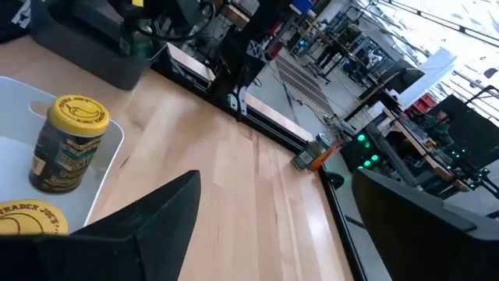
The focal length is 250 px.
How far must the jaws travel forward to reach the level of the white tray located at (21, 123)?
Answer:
About 0.177 metres.
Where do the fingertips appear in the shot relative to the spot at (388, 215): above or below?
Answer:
Above.
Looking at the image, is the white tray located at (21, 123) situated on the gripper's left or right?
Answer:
Left.
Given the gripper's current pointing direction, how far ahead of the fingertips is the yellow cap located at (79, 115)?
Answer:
About 0.134 metres.
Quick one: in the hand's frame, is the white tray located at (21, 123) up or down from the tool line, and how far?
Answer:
0.028 metres down.
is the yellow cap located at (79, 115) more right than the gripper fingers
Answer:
No.
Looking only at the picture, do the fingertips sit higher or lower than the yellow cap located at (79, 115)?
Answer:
Lower.
